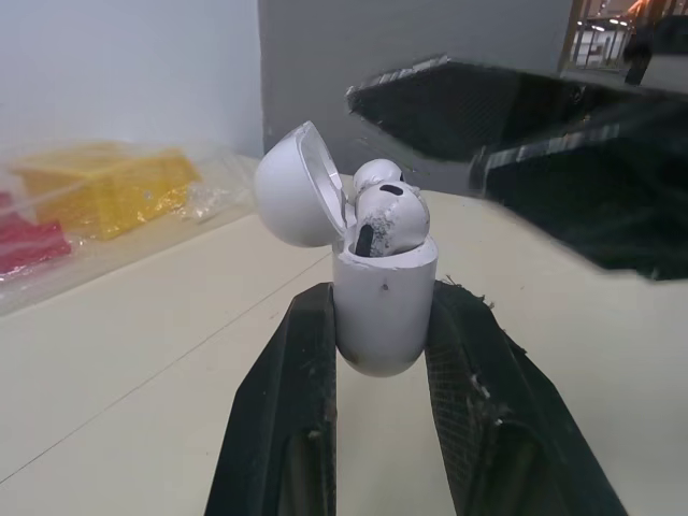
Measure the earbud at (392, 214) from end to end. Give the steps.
Actual span ≈ 1.3 cm
Edge pixels: (392, 182), (392, 254)
Span in the image = 254 − 182 = 72 px
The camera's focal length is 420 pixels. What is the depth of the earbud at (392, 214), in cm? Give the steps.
Depth = focal length × actual span ÷ span in the image = 420 × 1.3 ÷ 72 = 7.6 cm
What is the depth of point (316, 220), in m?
0.079
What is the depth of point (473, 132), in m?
0.115
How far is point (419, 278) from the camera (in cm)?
7.5
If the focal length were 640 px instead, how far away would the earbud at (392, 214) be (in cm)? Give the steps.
Depth = focal length × actual span ÷ span in the image = 640 × 1.3 ÷ 72 = 11.6 cm
